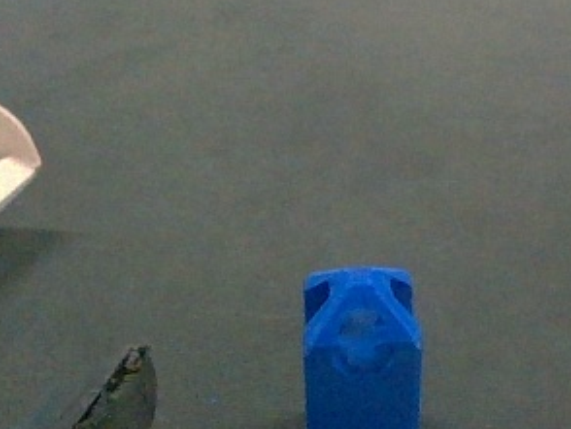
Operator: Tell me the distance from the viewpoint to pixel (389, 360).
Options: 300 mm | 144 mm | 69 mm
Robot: 300 mm
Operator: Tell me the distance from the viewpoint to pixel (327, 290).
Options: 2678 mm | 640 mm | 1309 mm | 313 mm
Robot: 313 mm
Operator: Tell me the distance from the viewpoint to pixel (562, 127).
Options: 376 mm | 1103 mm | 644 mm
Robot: 644 mm
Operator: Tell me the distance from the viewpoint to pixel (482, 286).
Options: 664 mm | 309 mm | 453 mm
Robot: 453 mm
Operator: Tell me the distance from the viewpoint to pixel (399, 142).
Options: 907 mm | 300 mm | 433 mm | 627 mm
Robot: 627 mm
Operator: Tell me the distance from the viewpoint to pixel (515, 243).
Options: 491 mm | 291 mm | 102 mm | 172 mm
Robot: 491 mm
